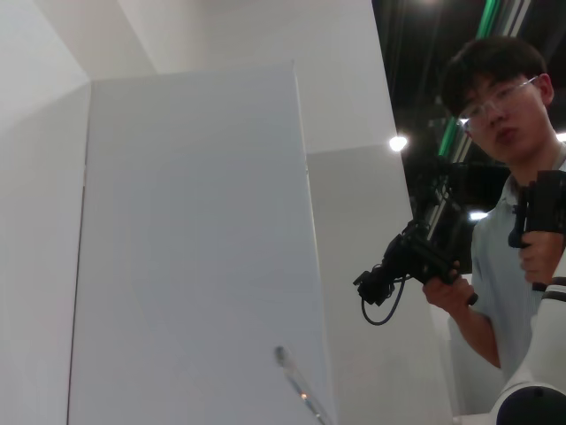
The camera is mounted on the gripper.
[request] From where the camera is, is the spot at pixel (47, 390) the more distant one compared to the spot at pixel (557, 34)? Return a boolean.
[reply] false
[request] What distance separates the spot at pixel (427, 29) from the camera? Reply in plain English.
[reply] 12.9 ft from the camera.
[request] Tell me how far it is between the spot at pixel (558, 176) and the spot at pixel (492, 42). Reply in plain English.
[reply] Around 0.9 ft.
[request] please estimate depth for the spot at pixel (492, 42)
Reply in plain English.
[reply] I'd estimate 3.0 ft.
